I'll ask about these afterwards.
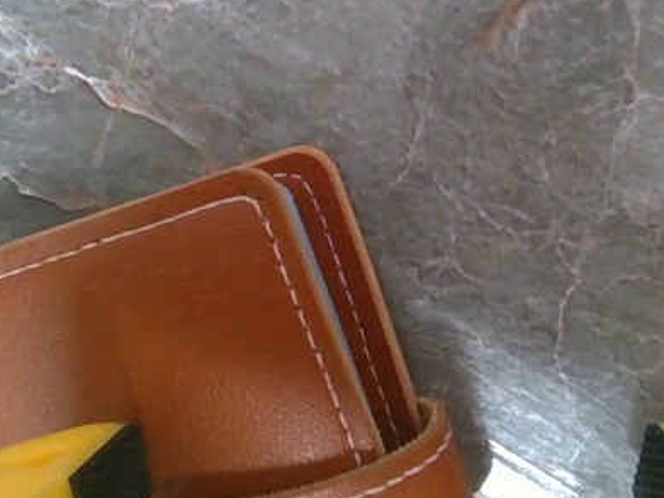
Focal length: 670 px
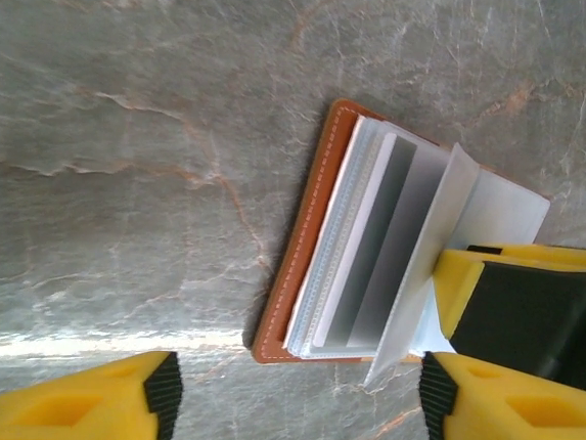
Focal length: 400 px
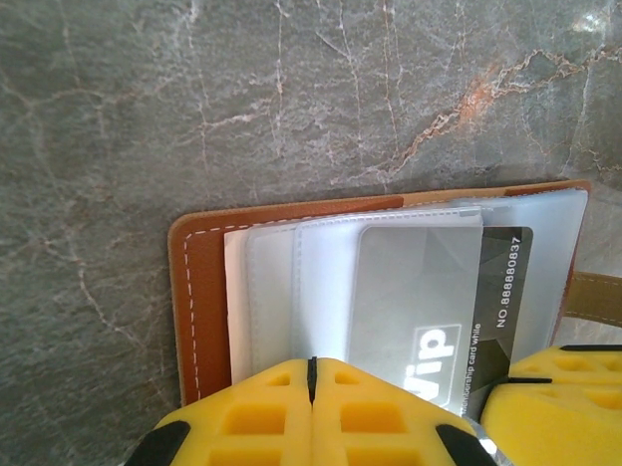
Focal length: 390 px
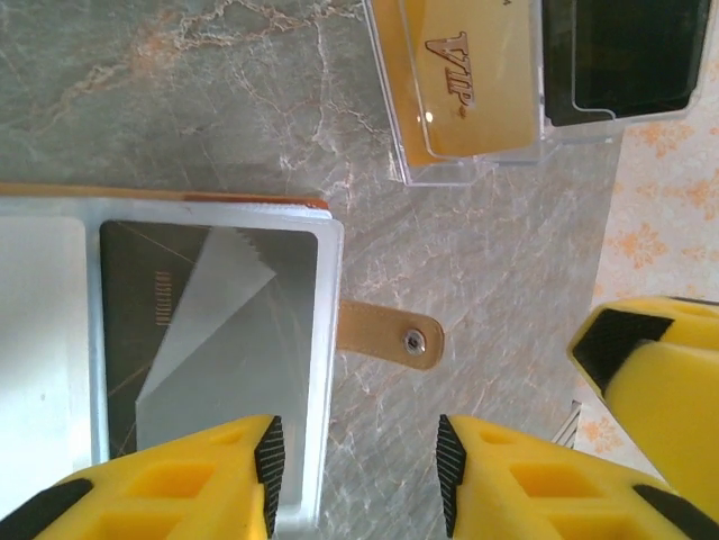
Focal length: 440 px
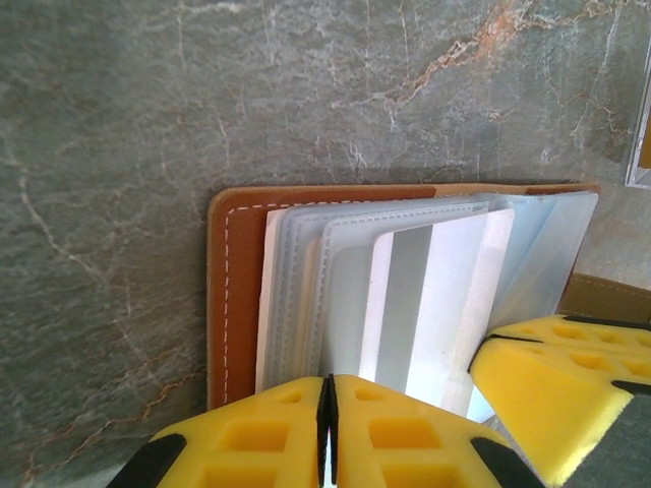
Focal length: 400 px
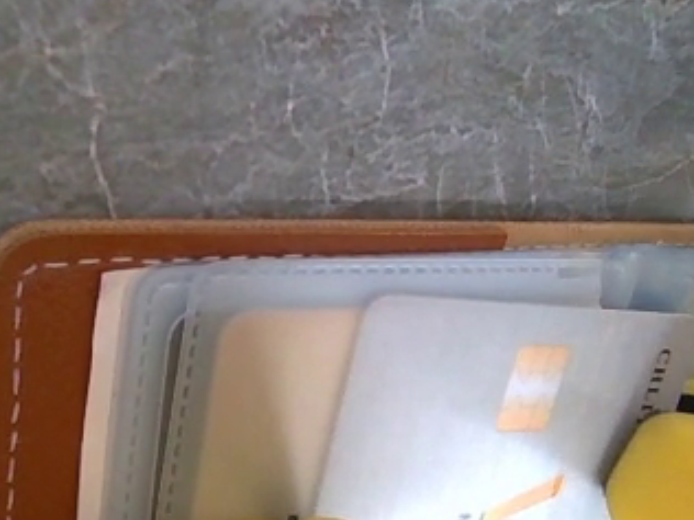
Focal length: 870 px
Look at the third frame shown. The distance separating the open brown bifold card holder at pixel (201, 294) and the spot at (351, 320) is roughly 0.038 m.
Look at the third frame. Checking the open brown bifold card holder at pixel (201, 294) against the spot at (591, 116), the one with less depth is the open brown bifold card holder at pixel (201, 294).
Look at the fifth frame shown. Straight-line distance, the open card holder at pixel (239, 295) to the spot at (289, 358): 0.020 m.
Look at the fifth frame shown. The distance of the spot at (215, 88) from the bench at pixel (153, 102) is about 0.010 m.
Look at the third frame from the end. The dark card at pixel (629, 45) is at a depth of 0.176 m.
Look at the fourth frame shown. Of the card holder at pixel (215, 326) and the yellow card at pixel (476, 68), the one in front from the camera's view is the card holder.
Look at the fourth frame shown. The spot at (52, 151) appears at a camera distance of 0.103 m.
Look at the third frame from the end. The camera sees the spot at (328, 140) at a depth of 0.168 m.
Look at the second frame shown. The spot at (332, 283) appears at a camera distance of 0.157 m.
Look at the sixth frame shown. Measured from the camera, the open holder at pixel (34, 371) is 0.077 m away.
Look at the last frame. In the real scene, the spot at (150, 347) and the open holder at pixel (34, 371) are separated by 0.011 m, point to point.
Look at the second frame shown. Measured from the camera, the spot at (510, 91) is 0.192 m away.
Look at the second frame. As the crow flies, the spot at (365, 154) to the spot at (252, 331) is 0.080 m.
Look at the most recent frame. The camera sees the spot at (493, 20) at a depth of 0.093 m.
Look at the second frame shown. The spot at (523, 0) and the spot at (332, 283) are 0.153 m apart.
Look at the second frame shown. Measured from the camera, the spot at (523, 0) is 0.179 m away.
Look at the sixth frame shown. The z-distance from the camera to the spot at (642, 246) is 0.117 m.
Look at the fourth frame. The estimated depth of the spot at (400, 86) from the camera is 0.184 m.
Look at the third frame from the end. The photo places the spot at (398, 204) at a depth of 0.209 m.
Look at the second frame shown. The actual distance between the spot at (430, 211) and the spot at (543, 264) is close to 0.044 m.
